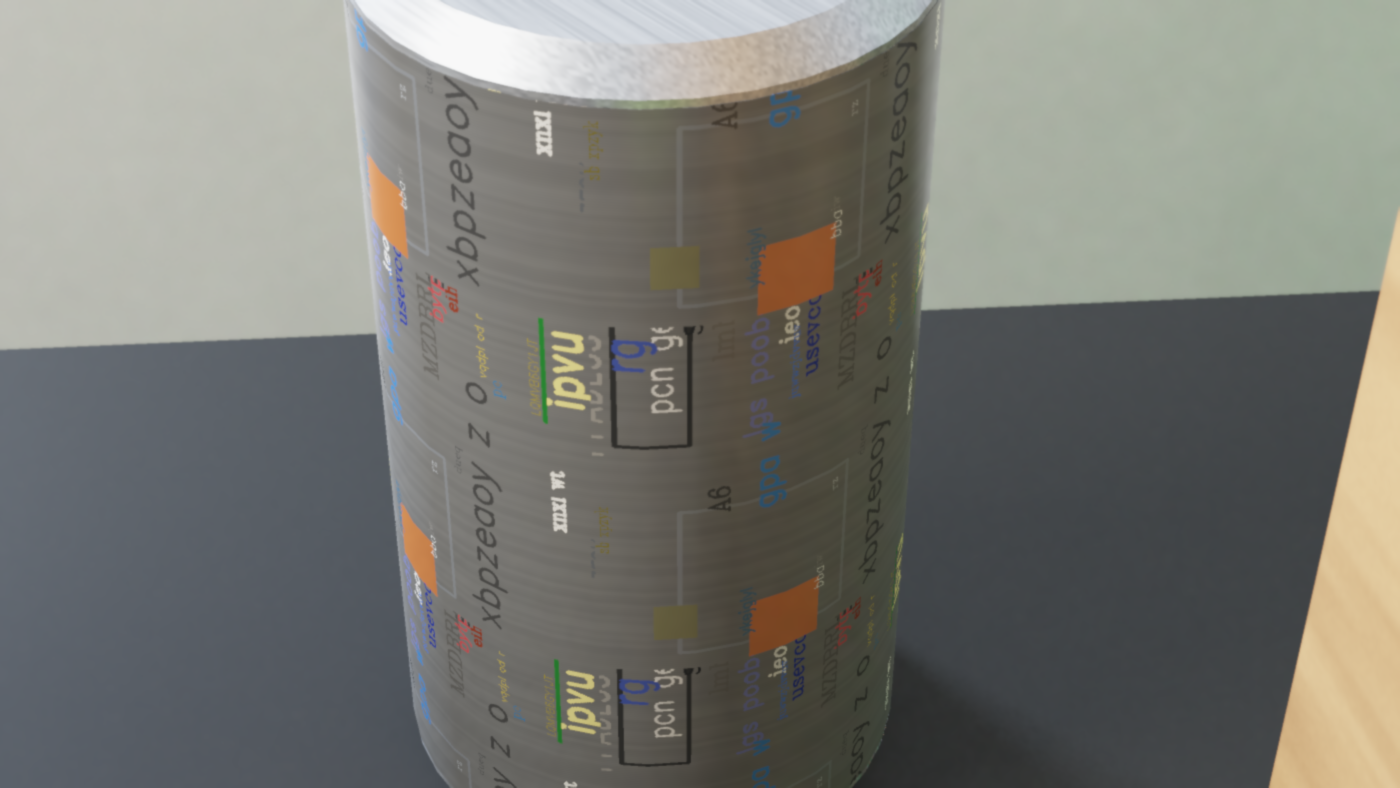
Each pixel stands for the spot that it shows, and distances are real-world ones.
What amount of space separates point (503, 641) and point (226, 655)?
70 mm

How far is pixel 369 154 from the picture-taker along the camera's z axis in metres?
0.260

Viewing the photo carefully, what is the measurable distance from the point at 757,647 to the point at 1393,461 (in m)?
0.116

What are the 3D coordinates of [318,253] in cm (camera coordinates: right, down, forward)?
(-10.6, -3.9, 66.2)

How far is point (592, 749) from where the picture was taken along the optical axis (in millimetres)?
291

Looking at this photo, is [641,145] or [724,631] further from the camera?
[724,631]

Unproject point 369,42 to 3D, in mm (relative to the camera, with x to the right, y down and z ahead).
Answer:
(-35, -37, 248)

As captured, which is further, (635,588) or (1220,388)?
(1220,388)

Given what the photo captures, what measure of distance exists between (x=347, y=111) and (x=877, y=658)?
366 mm

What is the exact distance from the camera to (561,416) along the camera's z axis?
260 millimetres

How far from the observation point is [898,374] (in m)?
0.277

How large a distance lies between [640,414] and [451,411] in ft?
0.079

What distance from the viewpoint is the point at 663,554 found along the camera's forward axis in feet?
0.888

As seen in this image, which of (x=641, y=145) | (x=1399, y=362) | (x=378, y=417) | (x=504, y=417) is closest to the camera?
(x=1399, y=362)

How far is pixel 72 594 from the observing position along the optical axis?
0.349 metres

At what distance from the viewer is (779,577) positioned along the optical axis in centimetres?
27.8

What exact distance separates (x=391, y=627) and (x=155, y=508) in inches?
1.84

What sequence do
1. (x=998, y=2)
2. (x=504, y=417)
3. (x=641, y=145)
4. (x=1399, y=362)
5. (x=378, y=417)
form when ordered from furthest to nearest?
(x=998, y=2) → (x=378, y=417) → (x=504, y=417) → (x=641, y=145) → (x=1399, y=362)

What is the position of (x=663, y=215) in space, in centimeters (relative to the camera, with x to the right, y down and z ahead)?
(-0.4, -1.8, 24.2)

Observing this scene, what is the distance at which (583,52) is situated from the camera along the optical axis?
9.23 inches

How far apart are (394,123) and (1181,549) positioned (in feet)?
0.523

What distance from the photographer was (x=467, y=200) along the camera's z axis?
247mm
